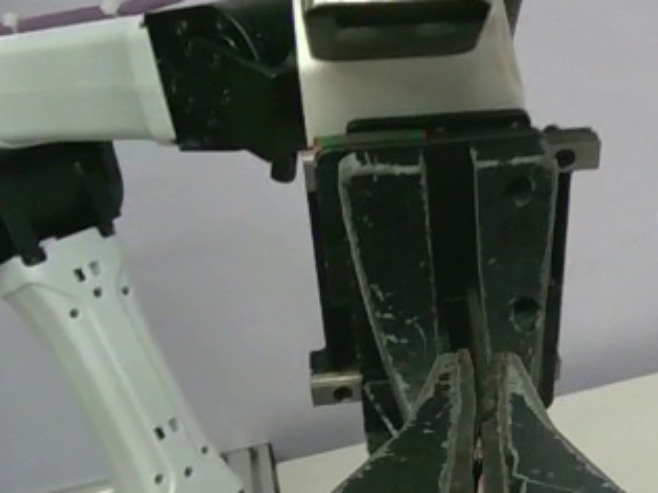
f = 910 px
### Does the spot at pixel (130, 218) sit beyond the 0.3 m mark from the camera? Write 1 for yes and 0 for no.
1

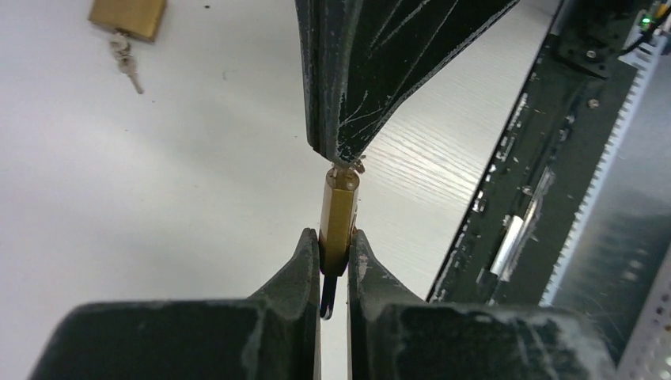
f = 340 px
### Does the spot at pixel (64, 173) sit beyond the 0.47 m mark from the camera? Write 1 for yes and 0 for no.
0

